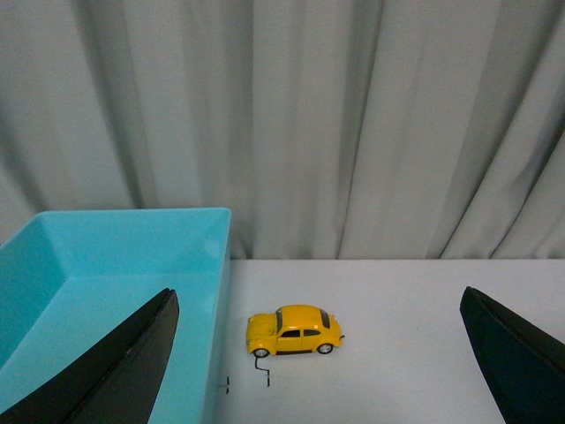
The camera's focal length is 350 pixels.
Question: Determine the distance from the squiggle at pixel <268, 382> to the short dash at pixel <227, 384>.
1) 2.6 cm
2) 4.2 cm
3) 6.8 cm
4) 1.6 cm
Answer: 2

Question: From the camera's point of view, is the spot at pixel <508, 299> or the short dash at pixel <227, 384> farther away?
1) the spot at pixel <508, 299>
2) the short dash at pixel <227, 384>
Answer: 1

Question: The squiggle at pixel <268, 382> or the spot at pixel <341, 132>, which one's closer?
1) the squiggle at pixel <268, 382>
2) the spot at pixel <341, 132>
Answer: 1

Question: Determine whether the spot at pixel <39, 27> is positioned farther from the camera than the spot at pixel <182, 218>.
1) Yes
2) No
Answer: 2

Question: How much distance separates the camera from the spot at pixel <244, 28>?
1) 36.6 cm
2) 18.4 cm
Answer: 1

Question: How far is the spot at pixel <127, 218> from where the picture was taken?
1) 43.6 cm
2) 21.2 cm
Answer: 1

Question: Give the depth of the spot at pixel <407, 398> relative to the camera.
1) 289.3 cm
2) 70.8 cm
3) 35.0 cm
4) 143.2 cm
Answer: 3

